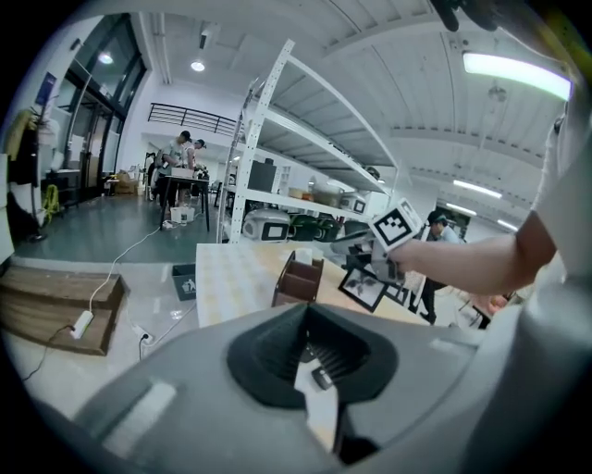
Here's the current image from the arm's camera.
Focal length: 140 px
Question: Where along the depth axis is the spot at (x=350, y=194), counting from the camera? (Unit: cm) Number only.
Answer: 158.6

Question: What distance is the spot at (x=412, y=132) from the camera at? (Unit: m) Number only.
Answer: 1.813

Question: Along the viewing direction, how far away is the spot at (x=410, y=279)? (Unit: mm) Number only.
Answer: 1289

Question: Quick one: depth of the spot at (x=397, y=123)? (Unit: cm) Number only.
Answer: 187.9

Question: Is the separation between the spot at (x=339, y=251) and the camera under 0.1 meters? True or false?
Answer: False.

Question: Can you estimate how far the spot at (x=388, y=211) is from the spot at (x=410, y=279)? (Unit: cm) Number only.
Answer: 158.7

